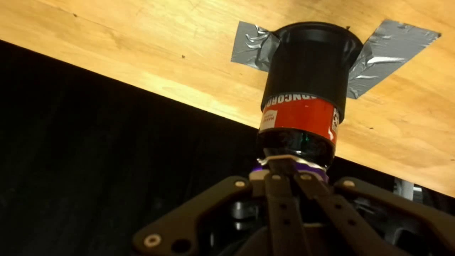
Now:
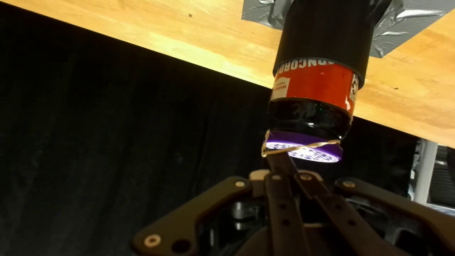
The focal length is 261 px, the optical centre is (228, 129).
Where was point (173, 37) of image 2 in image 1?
[165, 77]
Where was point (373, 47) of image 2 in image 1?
[348, 89]
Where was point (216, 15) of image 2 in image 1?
[208, 57]
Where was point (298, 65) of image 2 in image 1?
[284, 99]
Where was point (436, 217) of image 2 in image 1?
on the gripper
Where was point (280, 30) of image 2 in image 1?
[266, 72]
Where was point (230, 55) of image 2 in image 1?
[218, 95]
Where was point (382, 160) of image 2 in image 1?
hidden
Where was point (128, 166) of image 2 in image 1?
[106, 208]
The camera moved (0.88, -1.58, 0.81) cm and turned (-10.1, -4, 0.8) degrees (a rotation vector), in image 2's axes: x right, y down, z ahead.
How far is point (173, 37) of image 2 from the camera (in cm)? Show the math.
Match in image 1: (165, 77)
Lens distortion: small
Without the rotation = (165, 77) rotated by (10.1, 4, -0.8) degrees = (180, 29)
Parallax in y = 29 − 37 = -8 px, too small to triangulate
Depth ≈ 38.4 cm
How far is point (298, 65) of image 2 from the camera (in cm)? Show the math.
Match in image 1: (284, 99)
Lens distortion: small
Without the rotation = (284, 99) rotated by (10.1, 4, -0.8) degrees = (305, 49)
Parallax in y = 49 − 65 = -16 px
Pixels from centre = 49 − 129 = -80 px
Depth = (focal length × move down − pixels from centre × move ahead) ÷ parallax = (261 × (-1.58) − (-80) × 0.81) ÷ (-16) = (-412.38 − (-64.8)) ÷ (-16) = -347.58 ÷ (-16) = 21.7 cm
